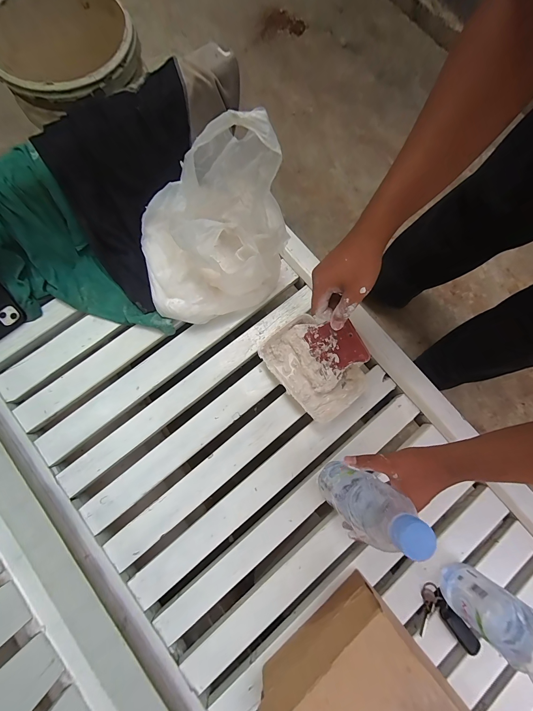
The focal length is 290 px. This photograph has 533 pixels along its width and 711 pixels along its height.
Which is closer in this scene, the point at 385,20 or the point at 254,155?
the point at 254,155

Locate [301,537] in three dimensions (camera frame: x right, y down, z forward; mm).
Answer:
(56, 294, 471)

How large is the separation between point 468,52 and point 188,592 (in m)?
0.722

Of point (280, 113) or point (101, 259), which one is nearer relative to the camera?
point (101, 259)

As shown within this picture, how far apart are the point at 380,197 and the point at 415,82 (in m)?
1.399

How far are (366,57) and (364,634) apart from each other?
189.2cm

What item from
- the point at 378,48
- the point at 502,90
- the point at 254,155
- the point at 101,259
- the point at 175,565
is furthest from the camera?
the point at 378,48

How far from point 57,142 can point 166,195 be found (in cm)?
15.5

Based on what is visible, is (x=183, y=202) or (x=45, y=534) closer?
(x=183, y=202)

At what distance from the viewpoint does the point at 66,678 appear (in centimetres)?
30.5

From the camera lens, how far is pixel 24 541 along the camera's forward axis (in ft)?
1.655

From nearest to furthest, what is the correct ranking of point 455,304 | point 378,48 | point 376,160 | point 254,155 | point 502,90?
point 502,90 → point 254,155 → point 455,304 → point 376,160 → point 378,48

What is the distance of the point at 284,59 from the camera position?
1245 millimetres

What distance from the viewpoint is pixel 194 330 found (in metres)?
0.529

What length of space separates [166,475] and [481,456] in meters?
0.442

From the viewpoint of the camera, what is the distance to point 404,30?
133.7 cm

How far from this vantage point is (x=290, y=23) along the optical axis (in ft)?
4.230

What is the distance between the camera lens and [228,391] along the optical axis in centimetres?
50.9

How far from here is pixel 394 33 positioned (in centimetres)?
132.8

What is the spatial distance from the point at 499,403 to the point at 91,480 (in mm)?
1115

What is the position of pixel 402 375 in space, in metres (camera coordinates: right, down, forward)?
(0.244, 0.036, 0.522)

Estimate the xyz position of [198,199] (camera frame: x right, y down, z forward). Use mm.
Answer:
(-111, -255, 476)

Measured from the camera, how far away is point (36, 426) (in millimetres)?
487
